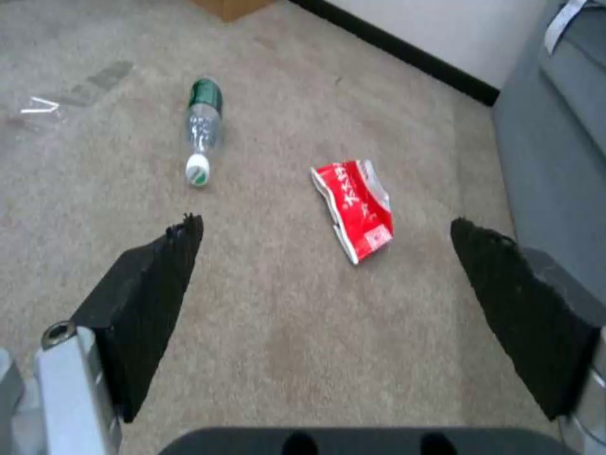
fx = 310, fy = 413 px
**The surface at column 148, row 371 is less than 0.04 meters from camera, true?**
no

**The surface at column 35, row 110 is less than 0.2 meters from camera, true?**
no

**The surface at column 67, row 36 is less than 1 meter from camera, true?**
yes

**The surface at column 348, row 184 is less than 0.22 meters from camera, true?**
no

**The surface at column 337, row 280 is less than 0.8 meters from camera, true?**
yes

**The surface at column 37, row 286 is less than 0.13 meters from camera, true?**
no

